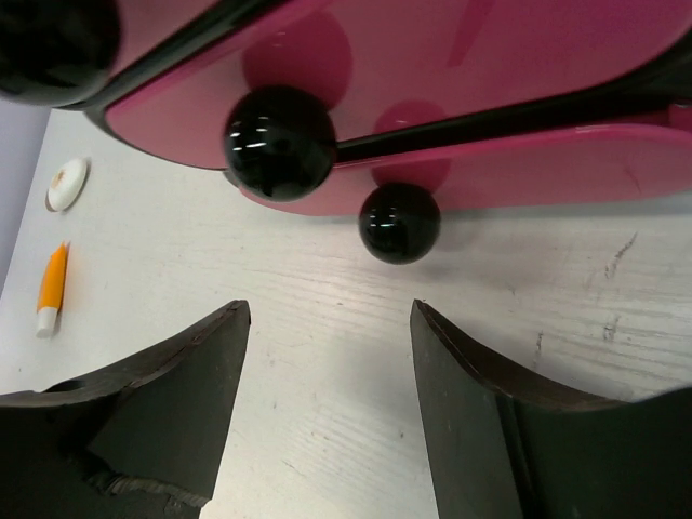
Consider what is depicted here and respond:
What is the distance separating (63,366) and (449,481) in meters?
0.502

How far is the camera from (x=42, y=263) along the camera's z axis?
0.608 meters

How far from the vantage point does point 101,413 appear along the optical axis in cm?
6.2

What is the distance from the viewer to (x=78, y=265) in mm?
499

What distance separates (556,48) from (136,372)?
0.340 feet

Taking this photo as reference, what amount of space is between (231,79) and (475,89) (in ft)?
0.197

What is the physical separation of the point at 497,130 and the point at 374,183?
0.054m

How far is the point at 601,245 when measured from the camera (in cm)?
14.1

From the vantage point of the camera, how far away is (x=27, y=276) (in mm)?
654

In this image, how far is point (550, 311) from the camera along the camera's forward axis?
147mm

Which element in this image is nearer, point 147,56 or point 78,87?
point 78,87

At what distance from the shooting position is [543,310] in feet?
0.488

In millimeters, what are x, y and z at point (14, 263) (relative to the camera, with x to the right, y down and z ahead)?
(-581, -5, 732)

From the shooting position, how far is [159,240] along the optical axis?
0.366 metres

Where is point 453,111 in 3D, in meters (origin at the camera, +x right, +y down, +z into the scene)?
(0.027, -0.039, 0.106)

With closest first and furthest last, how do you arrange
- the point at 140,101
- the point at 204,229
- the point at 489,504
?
the point at 489,504 → the point at 140,101 → the point at 204,229

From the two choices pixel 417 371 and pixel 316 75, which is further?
pixel 417 371
